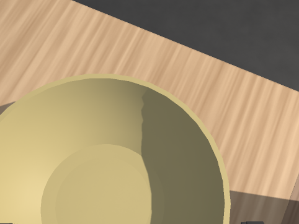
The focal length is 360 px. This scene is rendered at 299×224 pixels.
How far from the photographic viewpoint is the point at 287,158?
23.2 centimetres

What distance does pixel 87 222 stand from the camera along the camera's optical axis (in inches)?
8.38

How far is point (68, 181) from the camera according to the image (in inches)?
8.72

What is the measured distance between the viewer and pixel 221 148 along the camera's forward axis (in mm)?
234

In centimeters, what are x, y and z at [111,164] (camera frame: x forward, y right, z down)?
(22.5, -2.3, 3.2)

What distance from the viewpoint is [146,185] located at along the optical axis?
0.725 feet

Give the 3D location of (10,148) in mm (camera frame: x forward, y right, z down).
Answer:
(205, -77, 20)

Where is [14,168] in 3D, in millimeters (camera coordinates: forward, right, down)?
(208, -77, 32)

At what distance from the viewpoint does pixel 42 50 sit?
25.7 centimetres

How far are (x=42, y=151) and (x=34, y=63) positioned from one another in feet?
0.23

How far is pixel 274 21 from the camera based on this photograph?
1019mm

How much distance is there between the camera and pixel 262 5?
103.7 cm

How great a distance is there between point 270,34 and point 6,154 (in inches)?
36.75

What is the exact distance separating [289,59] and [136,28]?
0.82 metres

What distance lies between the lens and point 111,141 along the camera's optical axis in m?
0.23
